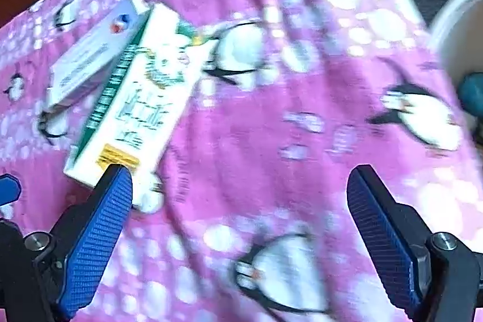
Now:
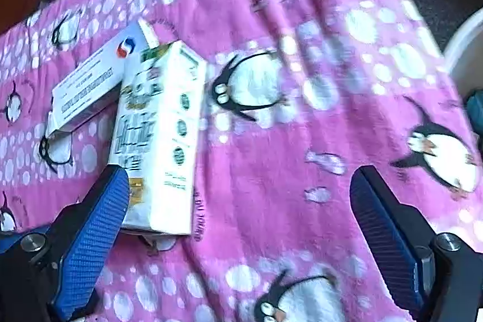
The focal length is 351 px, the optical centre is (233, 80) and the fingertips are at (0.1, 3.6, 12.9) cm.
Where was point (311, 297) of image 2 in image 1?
[287, 256]
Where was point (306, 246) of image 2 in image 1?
[283, 204]
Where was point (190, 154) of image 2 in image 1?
[176, 120]
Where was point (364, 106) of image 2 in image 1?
[340, 67]
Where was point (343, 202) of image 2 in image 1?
[320, 159]
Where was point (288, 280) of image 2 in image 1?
[265, 239]
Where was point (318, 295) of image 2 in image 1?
[293, 253]
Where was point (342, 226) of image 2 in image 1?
[317, 181]
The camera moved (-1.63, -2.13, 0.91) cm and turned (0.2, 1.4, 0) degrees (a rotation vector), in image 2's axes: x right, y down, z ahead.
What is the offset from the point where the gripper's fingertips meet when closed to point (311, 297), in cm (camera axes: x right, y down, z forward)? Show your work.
In image 1: (287, 256)
Lens distortion: too large to triangulate
Depth by eye ≈ 14.9 cm
Right of the camera ≈ 3.9 cm
Down from the camera ≈ 11.0 cm
Offset = (right, down, depth) − fingertips = (3.9, 11.0, 14.9) − (0.1, 3.6, 12.9) = (3.8, 7.4, 2.0) cm
Between the fingers? no
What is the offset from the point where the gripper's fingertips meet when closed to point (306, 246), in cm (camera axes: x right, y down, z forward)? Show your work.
In image 1: (283, 204)
Lens distortion: too large to triangulate
Depth by eye ≈ 16.6 cm
Right of the camera ≈ 3.8 cm
Down from the camera ≈ 8.7 cm
Offset = (right, down, depth) − fingertips = (3.8, 8.7, 16.6) − (0.1, 3.6, 12.9) = (3.7, 5.1, 3.7) cm
Between the fingers? no
